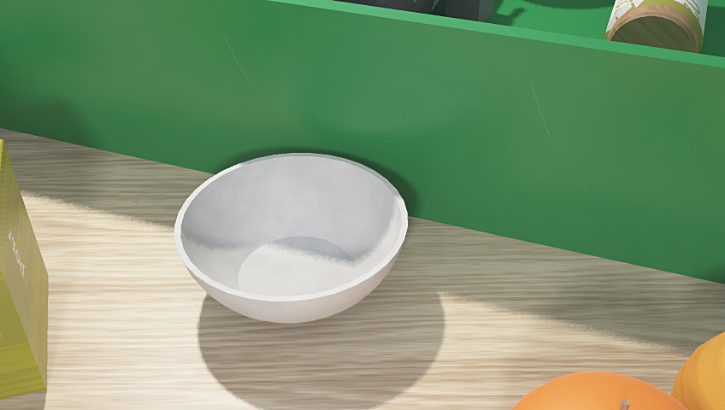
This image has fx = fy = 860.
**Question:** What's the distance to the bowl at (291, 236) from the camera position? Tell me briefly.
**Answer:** Somewhere near 18.4 inches.

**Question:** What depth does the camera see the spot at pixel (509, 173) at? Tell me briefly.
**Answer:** I'd estimate 17.6 inches.

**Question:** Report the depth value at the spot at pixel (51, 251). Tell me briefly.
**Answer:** That's 18.5 inches.

